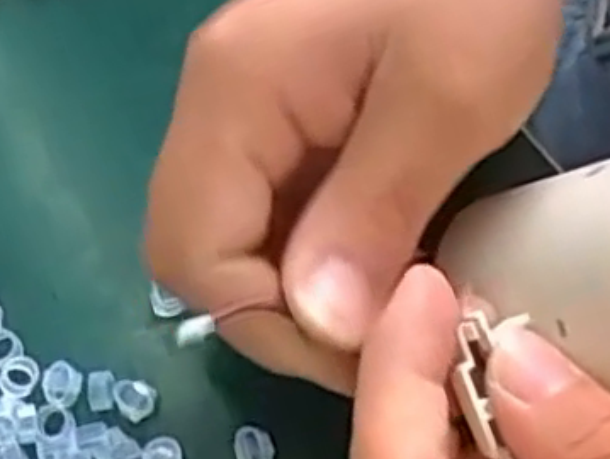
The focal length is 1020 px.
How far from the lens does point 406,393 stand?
0.166 meters

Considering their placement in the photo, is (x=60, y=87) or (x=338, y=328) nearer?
(x=338, y=328)

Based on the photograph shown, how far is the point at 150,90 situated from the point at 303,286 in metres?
0.125

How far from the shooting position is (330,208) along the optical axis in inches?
7.32

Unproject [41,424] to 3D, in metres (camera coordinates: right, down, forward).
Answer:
(-0.063, 0.047, 0.239)

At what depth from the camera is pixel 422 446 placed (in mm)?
160

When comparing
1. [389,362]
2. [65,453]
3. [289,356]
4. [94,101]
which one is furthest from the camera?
[94,101]

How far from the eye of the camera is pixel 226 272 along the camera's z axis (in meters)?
0.183

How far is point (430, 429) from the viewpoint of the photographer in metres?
0.162

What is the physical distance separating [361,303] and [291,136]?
34 mm

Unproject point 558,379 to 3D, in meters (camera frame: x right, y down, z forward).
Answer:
(0.043, 0.026, 0.179)

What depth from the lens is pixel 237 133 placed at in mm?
183

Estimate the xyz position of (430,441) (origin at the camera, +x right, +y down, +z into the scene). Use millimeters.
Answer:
(19, 33, 161)

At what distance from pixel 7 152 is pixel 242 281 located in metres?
0.121

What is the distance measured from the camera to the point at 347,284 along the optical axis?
178 millimetres

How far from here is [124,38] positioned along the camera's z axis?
11.33 inches

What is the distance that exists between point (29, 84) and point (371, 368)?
15.6 centimetres

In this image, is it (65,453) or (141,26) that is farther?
(141,26)

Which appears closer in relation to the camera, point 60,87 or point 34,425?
point 34,425

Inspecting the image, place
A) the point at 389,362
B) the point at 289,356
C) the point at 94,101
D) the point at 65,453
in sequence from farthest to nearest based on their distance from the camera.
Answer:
1. the point at 94,101
2. the point at 65,453
3. the point at 289,356
4. the point at 389,362

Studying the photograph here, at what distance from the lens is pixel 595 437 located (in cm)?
16.8

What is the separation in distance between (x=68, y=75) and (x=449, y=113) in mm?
137

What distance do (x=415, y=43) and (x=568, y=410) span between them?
0.225 feet
